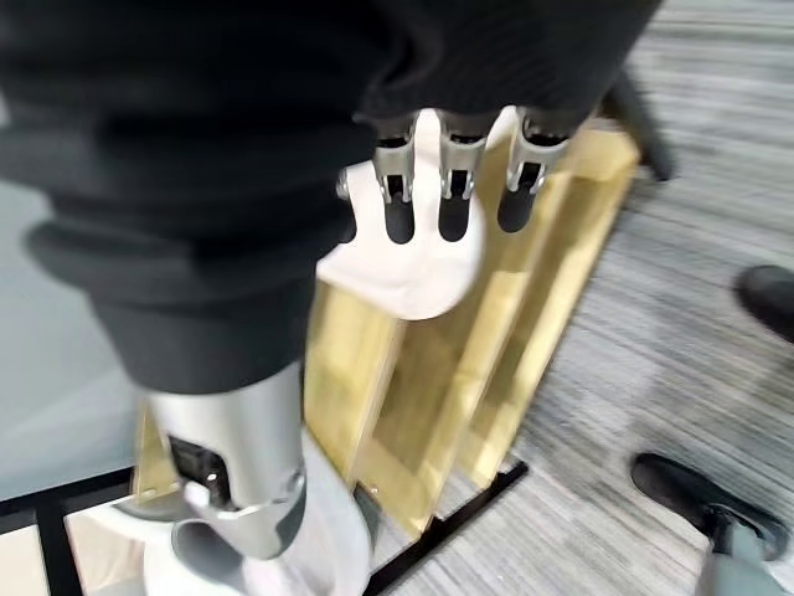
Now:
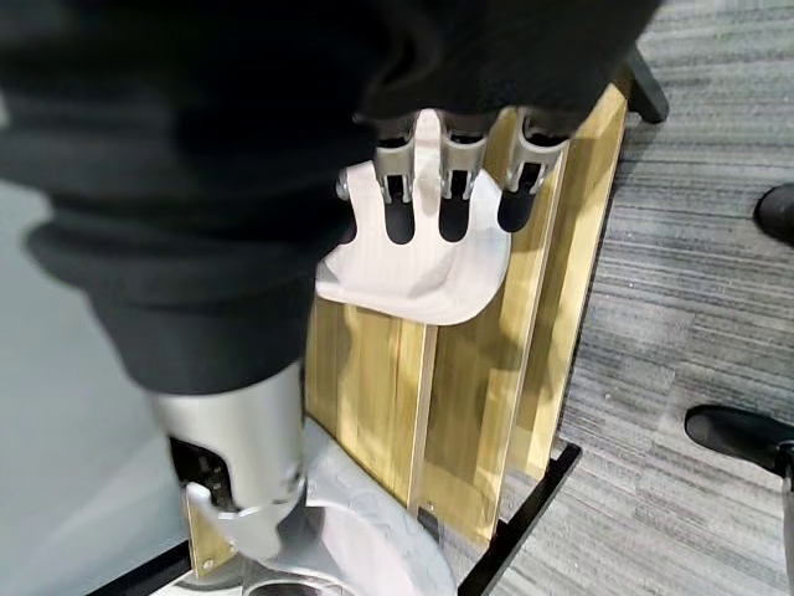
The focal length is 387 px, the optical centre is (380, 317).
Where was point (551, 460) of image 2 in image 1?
[500, 472]
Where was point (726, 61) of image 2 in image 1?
[738, 138]
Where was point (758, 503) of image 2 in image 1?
[681, 556]
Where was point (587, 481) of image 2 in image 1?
[529, 500]
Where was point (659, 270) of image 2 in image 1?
[637, 317]
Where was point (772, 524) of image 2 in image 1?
[688, 579]
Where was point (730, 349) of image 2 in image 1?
[684, 406]
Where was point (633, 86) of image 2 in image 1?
[643, 141]
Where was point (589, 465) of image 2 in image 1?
[535, 485]
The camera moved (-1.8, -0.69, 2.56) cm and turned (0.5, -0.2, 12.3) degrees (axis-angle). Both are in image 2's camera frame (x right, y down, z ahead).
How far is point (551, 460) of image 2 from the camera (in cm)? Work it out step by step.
Same point in image 1: (500, 472)
Lens distortion: small
Corrected for the turn = (500, 472) rotated by (-0.5, 0.2, -12.3) degrees = (533, 447)
Shift in x = 533 - 551 = -18 px
Pixels from centre = 533 - 380 = 153 px
Depth = (focal length * move right - pixels from centre * move ahead) / shift = (387 * (-1.8) - 153 * 2.56) / (-18) = (-696.6 - 391.68) / (-18) = -1088.28 / (-18) = 60.5 cm
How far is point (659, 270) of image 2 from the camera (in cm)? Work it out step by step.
Same point in image 1: (637, 317)
Lens distortion: small
Corrected for the turn = (637, 317) rotated by (-0.5, 0.2, -12.3) degrees = (633, 265)
Shift in x = 633 - 659 = -26 px
Pixels from centre = 633 - 380 = 253 px
Depth = (focal length * move right - pixels from centre * move ahead) / shift = (387 * (-1.8) - 253 * 2.56) / (-26) = (-696.6 - 647.68) / (-26) = -1344.28 / (-26) = 51.7 cm
